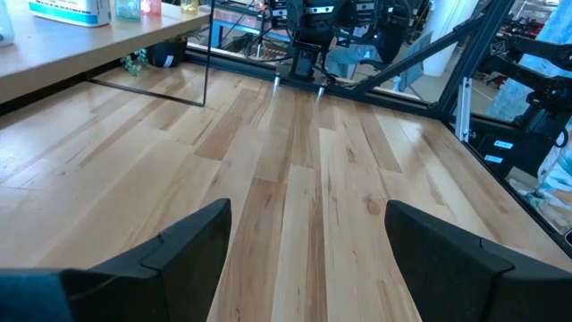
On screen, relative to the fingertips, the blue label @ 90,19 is higher.
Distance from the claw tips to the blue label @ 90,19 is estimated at 24.6 cm.
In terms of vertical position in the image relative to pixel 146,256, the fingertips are further up.
